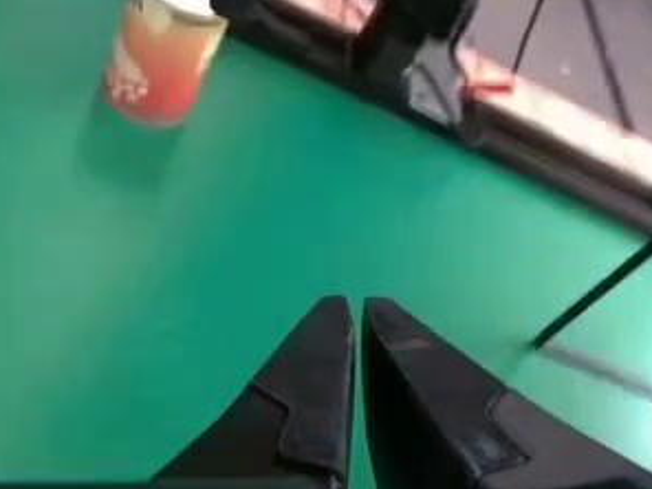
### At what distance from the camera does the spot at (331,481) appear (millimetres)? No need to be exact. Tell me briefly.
Somewhere near 60 mm.

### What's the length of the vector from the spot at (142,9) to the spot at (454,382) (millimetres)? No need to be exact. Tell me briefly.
Just about 400 mm.

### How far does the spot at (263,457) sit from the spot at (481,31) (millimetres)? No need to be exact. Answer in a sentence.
The distance is about 2997 mm.

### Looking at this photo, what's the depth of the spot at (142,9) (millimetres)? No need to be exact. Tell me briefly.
424 mm or so.

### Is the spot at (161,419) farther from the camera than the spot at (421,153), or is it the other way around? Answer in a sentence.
The spot at (421,153) is farther.

